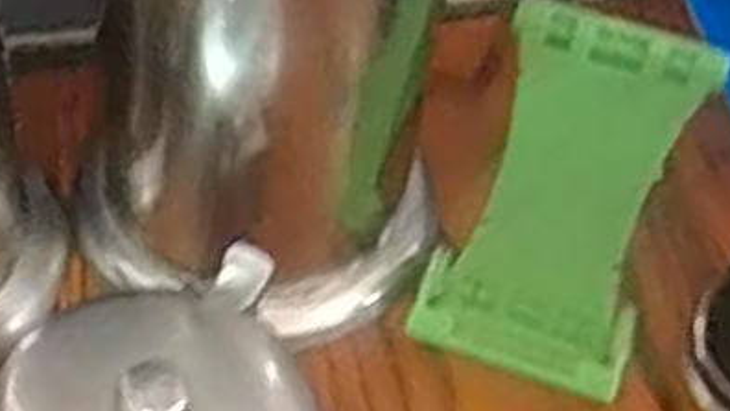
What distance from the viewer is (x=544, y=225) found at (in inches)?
16.94

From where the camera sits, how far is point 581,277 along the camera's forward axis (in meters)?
0.432

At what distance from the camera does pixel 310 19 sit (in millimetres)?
377

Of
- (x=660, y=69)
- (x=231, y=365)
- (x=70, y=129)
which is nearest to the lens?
(x=231, y=365)

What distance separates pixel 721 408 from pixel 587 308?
5.0 centimetres

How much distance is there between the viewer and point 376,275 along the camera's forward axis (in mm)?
449

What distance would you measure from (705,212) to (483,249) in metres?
0.091

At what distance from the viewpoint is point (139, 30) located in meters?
0.370

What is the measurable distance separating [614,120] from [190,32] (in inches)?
4.97

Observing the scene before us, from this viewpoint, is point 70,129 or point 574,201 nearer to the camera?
point 574,201

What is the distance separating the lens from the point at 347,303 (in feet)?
1.450

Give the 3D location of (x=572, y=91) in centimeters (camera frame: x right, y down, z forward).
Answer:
(5.9, -3.3, 41.0)

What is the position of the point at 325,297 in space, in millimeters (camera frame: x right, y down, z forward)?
(-13, 29, 439)

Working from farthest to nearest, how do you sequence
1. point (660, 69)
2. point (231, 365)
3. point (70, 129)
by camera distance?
1. point (70, 129)
2. point (660, 69)
3. point (231, 365)

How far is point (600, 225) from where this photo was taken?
1.395 ft

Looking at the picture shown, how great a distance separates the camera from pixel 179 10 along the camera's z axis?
365 mm

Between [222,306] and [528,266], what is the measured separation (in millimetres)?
111

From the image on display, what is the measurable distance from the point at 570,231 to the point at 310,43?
0.339 feet

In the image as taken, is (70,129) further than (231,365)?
Yes

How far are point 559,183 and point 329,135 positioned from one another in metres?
0.071

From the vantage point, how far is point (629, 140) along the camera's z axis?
0.412 metres

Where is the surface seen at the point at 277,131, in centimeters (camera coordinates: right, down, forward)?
(-2.5, -2.1, 40.4)

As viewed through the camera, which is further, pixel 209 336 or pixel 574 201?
pixel 574 201
